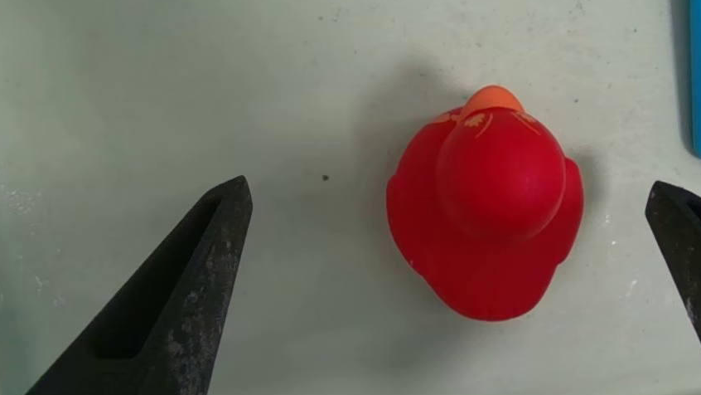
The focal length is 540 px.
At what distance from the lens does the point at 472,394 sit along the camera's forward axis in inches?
5.80

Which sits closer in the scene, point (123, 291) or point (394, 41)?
point (123, 291)

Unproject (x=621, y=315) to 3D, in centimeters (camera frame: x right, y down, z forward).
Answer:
(7.7, 3.3, 14.3)

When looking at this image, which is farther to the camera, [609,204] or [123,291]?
[609,204]

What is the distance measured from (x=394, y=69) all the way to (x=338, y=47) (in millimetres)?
15

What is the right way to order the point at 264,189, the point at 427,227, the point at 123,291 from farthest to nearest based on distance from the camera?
the point at 264,189, the point at 427,227, the point at 123,291

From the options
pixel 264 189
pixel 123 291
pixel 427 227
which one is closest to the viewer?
pixel 123 291

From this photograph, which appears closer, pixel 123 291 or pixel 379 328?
pixel 123 291

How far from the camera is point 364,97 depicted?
138 mm

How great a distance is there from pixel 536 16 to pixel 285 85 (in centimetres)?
6.6

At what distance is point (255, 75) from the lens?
5.44 inches

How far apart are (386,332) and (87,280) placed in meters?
0.080

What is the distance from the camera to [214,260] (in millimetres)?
100

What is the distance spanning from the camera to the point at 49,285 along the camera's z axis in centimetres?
14.7

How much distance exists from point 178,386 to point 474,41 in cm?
10.4

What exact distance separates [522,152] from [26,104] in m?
0.121

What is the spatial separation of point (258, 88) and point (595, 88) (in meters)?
0.087

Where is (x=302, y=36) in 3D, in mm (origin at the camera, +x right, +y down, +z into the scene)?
(-12, -40, 136)

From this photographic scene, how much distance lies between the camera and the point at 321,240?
0.143 meters

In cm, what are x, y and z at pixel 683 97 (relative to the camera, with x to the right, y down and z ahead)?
(8.9, -2.7, 13.4)

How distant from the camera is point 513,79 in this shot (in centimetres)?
13.6

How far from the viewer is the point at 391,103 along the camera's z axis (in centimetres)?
13.8

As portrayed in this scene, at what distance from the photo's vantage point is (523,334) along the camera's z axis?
0.474ft
